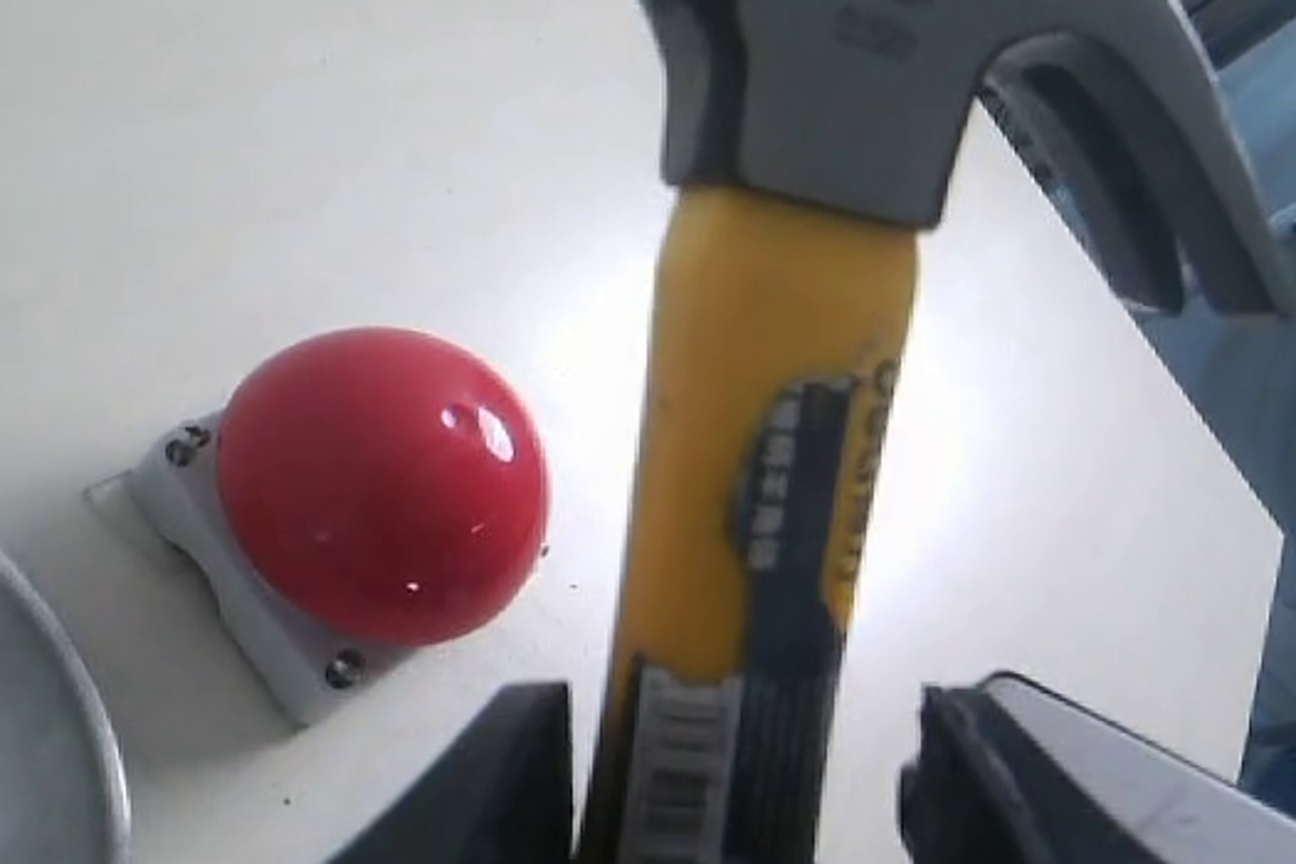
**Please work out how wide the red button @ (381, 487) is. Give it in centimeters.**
My estimate is 9.4 centimeters.

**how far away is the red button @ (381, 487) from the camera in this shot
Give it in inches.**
The camera is 11.5 inches from the red button @ (381, 487).

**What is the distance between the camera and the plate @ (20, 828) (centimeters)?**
Roughly 25.7 centimeters.

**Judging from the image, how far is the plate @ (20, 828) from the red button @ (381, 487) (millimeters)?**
About 101 millimeters apart.

